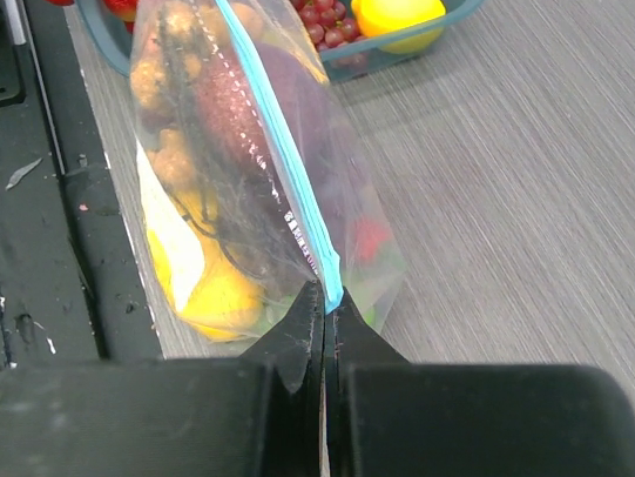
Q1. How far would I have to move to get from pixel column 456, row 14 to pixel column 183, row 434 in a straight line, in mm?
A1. 437 mm.

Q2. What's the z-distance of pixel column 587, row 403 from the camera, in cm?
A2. 3.3 cm.

